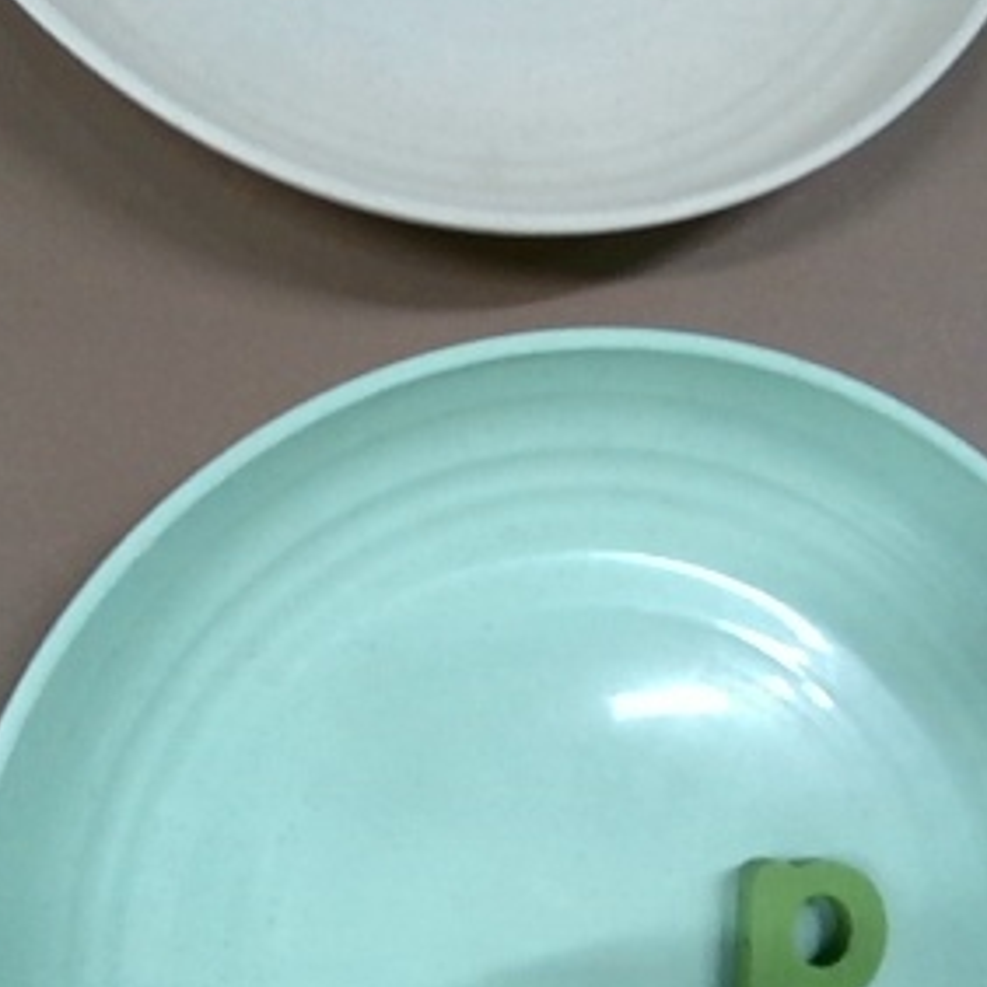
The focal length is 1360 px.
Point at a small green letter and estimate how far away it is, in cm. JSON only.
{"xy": [813, 915], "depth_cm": 22.7}
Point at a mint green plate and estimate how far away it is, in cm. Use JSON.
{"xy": [407, 743], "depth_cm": 21.6}
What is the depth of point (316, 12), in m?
0.221
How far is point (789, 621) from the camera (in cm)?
22.9
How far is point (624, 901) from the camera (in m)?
0.222
